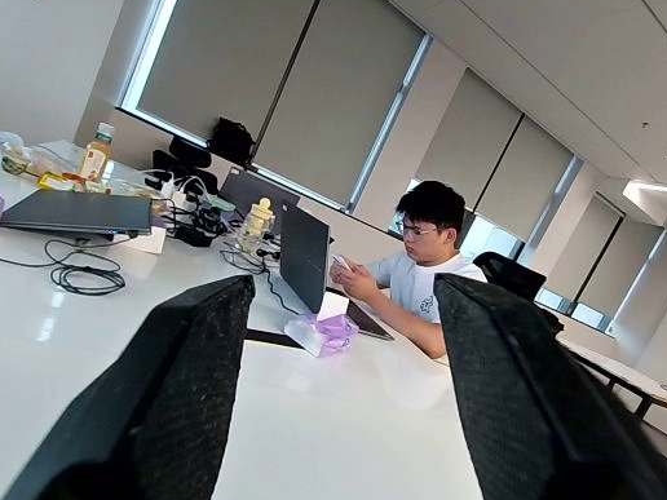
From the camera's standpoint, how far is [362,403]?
62.6cm

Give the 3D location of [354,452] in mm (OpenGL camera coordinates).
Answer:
(27, -257, -489)

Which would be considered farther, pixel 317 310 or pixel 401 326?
pixel 401 326

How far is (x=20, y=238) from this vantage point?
0.630 metres

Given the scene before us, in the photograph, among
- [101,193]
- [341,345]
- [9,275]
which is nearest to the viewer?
[9,275]

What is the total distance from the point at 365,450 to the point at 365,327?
52.1 centimetres

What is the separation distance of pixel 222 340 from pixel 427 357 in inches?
40.90

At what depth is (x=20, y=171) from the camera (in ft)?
3.077

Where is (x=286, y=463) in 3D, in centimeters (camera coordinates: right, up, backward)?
(-5.0, -22.8, -41.5)

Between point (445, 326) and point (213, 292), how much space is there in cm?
5.6

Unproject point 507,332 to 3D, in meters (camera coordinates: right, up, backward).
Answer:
(0.030, -0.014, -0.068)

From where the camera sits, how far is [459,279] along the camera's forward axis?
0.310ft

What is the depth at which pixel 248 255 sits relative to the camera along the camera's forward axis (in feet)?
3.950

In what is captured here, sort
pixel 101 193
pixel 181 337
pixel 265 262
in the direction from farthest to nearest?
pixel 265 262, pixel 101 193, pixel 181 337

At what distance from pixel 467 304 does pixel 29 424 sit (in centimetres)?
38.9

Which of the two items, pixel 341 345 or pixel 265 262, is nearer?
pixel 341 345

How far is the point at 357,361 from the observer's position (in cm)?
79.2

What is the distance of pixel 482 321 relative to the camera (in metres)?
0.074

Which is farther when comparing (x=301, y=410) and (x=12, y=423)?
(x=301, y=410)

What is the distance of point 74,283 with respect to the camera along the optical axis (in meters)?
0.575

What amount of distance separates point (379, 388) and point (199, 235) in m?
0.656

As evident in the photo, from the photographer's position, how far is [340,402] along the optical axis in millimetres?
596

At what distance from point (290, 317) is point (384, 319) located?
15.74 inches
